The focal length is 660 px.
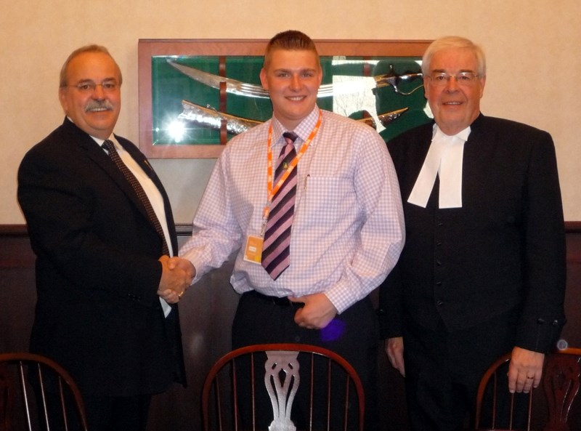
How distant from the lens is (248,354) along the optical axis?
8.00 ft

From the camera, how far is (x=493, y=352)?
7.57 ft

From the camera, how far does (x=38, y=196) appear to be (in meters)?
2.24

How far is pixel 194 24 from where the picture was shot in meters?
3.14

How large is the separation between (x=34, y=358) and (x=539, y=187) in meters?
1.71

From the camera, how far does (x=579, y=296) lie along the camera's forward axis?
3254 mm

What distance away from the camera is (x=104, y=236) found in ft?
7.57

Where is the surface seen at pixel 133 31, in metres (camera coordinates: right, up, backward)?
(-0.75, 0.87, -3.14)

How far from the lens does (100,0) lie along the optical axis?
3115 millimetres

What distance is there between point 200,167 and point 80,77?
36.8 inches

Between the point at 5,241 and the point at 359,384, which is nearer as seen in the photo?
the point at 359,384

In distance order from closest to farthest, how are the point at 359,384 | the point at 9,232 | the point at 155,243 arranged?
1. the point at 359,384
2. the point at 155,243
3. the point at 9,232

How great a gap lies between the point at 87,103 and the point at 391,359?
4.98 feet

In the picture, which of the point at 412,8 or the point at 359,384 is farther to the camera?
the point at 412,8

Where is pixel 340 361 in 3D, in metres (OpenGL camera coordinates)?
(0.16, -0.45, -2.04)

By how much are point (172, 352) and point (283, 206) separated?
0.70 meters

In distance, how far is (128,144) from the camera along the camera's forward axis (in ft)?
8.77

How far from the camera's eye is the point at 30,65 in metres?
3.13

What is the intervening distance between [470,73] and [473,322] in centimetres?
88

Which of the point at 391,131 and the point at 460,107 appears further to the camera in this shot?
the point at 391,131

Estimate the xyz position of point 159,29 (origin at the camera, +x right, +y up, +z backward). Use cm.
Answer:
(-62, 88, -314)

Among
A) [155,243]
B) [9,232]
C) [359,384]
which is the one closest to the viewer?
[359,384]

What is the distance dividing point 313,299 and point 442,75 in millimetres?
926
